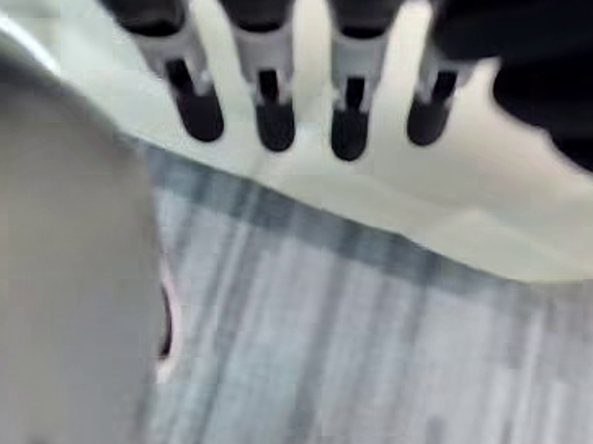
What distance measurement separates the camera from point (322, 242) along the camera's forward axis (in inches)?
26.34

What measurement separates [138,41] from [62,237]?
2.66 inches

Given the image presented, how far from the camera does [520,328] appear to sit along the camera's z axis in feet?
2.38

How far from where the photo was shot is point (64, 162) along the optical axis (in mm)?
155

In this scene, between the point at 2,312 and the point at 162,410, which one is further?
the point at 162,410

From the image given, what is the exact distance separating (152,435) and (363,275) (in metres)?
0.33

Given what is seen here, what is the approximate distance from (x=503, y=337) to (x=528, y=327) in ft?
0.16

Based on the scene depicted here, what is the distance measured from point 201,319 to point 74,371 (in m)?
0.47

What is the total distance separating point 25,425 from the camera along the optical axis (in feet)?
0.43

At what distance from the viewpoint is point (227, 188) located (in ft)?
2.13

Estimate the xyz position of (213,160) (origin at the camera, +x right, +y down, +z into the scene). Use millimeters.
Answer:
(-87, -63, 536)

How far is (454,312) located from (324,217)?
241mm

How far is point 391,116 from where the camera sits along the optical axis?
0.35 metres

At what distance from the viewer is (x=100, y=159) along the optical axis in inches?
6.76

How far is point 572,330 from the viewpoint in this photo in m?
0.75

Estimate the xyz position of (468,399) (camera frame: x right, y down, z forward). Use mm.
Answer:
(249, 258, 678)

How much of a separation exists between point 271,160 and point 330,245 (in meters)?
0.22

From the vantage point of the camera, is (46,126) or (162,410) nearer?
(46,126)

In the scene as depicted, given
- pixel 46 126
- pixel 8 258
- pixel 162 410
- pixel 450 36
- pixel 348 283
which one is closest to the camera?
pixel 450 36

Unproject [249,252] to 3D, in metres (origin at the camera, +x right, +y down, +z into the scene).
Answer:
(-0.061, 0.041, 0.640)

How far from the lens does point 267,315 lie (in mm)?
628

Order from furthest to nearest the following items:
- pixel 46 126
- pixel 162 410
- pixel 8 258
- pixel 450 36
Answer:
pixel 162 410
pixel 46 126
pixel 8 258
pixel 450 36
